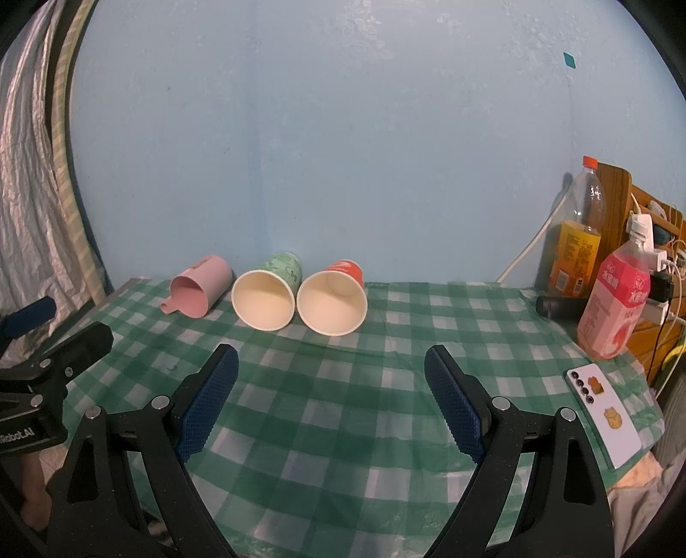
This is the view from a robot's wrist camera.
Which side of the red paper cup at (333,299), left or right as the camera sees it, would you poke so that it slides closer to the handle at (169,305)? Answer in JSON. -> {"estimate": "right"}
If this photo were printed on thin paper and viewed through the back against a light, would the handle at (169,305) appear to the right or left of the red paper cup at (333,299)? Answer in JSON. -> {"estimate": "right"}
